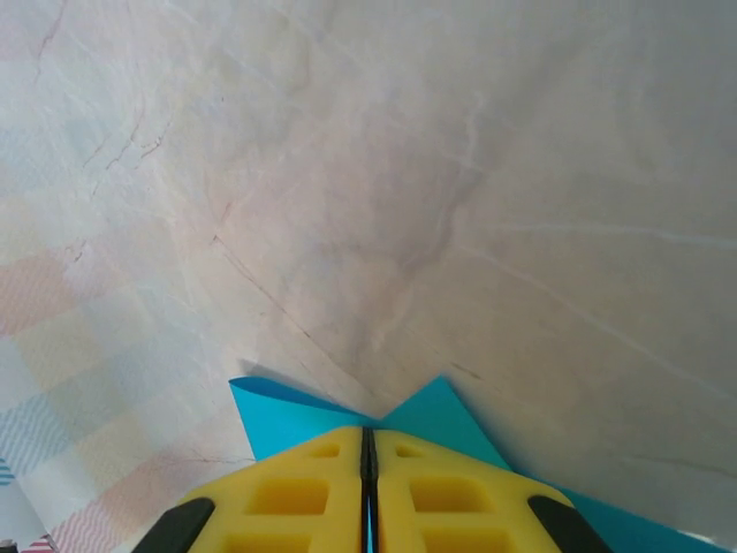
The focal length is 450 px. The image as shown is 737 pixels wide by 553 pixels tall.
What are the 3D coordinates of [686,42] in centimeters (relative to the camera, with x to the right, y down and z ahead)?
(3.0, -2.2, 4.2)

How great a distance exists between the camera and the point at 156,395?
0.512 ft

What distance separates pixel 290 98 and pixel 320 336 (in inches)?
1.75

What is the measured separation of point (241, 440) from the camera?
130 mm

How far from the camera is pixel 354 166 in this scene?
0.07 m

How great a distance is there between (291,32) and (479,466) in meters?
0.07

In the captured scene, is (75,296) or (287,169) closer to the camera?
(287,169)

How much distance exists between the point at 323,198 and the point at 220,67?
0.03 metres

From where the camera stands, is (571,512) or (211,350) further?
(211,350)

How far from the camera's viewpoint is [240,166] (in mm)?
85

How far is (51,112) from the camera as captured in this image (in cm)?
12.1

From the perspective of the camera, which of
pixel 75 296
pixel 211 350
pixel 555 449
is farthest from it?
pixel 75 296

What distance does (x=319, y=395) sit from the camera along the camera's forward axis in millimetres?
99

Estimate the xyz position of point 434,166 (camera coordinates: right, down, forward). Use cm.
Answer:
(1.0, -1.5, 6.2)

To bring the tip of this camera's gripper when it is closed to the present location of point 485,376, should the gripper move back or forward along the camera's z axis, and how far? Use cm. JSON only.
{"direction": "back", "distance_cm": 2.2}

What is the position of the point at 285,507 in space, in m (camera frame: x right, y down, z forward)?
(-0.012, 0.036, 0.070)

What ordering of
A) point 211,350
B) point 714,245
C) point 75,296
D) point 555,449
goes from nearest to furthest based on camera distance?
1. point 714,245
2. point 555,449
3. point 211,350
4. point 75,296

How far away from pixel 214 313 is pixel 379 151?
6.6 cm

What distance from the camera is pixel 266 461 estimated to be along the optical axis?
7.3 centimetres

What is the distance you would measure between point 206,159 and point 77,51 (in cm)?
4.6

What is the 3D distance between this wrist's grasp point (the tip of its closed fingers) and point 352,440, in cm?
1.4

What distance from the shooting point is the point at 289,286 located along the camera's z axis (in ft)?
0.29

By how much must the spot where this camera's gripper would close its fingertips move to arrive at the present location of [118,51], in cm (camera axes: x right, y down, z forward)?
(-5.2, -8.2, 0.0)

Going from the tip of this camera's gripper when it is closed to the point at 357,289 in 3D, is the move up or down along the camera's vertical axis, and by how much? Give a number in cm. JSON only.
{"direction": "up", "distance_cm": 3.3}

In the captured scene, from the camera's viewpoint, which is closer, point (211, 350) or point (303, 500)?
point (303, 500)

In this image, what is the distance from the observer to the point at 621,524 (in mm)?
64

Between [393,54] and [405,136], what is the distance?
0.01 m
